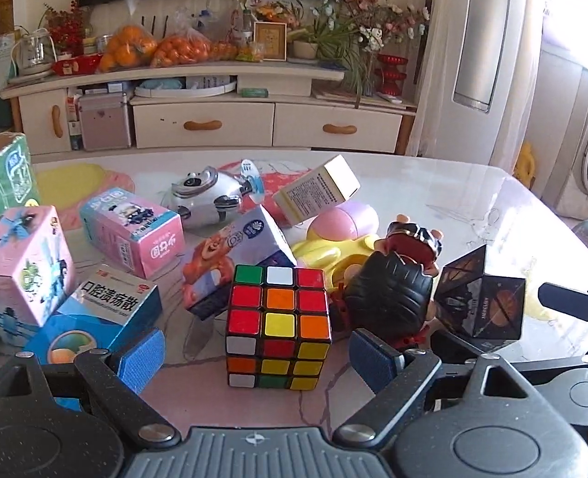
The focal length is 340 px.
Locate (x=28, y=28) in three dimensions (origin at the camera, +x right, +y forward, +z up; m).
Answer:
(-1.157, 0.959, 0.984)

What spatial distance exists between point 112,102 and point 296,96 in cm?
68.0

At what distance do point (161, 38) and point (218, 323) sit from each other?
1.274 metres

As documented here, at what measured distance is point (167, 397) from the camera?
0.594ft

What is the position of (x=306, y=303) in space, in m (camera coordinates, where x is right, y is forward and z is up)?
(0.007, 0.181, -0.035)

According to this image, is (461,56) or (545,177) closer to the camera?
(461,56)

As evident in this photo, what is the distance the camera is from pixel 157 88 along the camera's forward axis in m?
1.094

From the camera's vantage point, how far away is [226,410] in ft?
0.590

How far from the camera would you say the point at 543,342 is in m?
0.242

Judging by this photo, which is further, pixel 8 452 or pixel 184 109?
pixel 184 109

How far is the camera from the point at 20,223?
176 millimetres

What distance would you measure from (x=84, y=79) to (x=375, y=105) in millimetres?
1093

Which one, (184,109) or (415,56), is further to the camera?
(415,56)

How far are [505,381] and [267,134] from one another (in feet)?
4.103

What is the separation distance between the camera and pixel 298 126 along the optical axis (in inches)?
49.02

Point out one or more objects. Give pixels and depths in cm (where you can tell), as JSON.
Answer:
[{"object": "colour cube", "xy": [278, 324], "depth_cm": 16.9}, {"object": "silver robot toy", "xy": [204, 195], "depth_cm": 29.4}, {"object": "blue box", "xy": [102, 313], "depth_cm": 19.2}, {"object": "yellow-pink toy", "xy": [333, 239]}]

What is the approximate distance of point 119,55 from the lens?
3.120 ft

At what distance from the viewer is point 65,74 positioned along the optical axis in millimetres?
967
